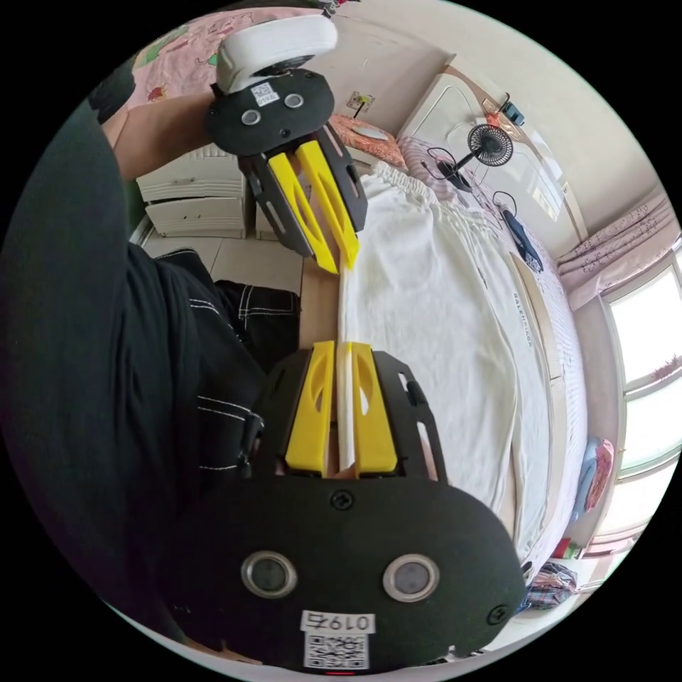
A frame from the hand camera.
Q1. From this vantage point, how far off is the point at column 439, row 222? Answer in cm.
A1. Maybe 38.4 cm.

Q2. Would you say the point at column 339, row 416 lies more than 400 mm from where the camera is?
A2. No.

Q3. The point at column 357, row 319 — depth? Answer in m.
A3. Around 0.259 m.

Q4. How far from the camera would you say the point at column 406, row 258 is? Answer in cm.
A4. Depth: 31.9 cm.

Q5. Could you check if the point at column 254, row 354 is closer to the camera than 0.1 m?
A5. No.

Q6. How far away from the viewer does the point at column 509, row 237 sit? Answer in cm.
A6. About 77.9 cm.

